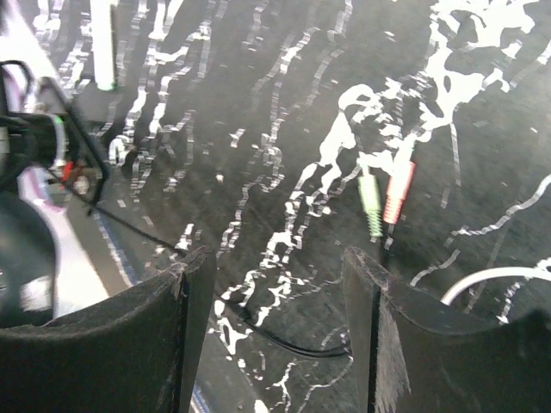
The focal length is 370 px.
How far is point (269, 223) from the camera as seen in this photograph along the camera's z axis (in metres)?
0.26

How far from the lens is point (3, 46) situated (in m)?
0.60

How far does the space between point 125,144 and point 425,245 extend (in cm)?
30.5

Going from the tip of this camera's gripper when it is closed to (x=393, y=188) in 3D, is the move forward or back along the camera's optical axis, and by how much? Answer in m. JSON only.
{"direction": "forward", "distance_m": 0.045}

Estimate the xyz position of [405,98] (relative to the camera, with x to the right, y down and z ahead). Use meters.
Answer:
(0.067, -0.056, 0.190)

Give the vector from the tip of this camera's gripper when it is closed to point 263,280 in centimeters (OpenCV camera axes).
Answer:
(-0.9, 3.3, 11.5)

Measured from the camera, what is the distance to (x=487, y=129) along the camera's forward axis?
0.543 ft

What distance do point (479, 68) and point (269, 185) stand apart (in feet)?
0.46

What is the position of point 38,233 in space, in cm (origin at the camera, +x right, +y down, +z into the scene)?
(-10.3, 1.2, 16.7)

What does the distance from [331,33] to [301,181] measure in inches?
3.51

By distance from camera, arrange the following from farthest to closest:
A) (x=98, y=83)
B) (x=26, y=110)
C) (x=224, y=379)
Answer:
(x=26, y=110), (x=98, y=83), (x=224, y=379)

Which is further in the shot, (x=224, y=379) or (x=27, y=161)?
(x=224, y=379)

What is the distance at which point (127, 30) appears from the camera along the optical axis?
0.36 m

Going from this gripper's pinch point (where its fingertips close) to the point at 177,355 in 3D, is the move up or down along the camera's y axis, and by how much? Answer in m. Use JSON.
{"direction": "down", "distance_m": 0.020}

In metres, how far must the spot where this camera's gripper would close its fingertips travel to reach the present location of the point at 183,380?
0.06

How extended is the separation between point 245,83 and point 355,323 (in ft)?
0.65

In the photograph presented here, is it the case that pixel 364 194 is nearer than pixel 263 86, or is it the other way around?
pixel 364 194

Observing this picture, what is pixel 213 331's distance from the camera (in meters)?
0.31

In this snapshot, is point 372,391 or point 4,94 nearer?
point 372,391

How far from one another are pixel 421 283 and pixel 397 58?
0.389 feet

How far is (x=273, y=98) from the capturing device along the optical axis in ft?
0.81

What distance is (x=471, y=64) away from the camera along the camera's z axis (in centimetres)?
16.8

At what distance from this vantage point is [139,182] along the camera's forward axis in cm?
36.4

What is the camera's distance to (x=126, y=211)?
0.38 meters

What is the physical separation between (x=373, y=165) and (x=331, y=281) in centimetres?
7.5

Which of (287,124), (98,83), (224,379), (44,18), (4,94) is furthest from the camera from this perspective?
(44,18)

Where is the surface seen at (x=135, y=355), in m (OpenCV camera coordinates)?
(-0.027, 0.029, 0.073)
